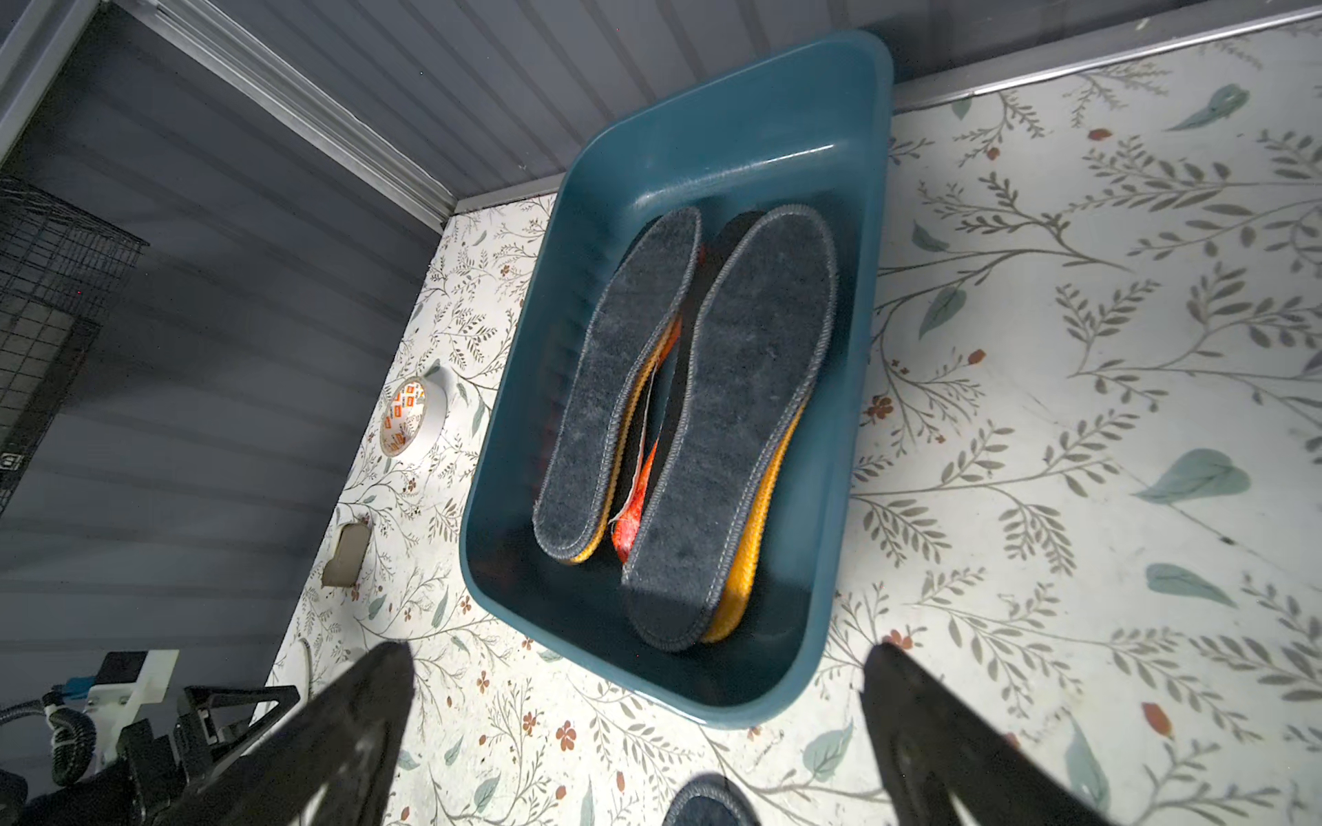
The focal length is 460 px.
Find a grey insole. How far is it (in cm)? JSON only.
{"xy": [768, 308], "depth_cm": 27.8}
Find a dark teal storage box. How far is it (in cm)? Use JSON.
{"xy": [778, 135], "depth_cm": 32.4}
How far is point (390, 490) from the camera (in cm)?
53.1
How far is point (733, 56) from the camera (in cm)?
35.2
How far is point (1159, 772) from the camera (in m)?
0.168
